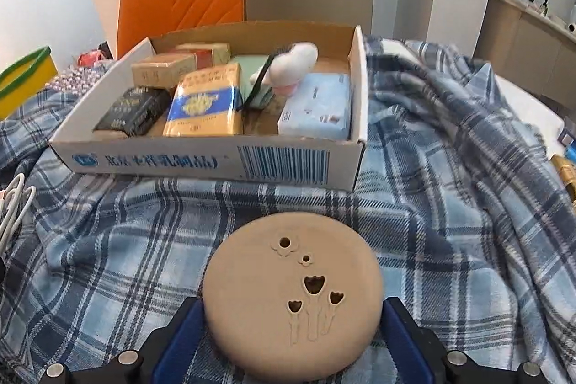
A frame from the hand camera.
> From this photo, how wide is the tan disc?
approx. 7.6 centimetres
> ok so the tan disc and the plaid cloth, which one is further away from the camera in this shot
the plaid cloth
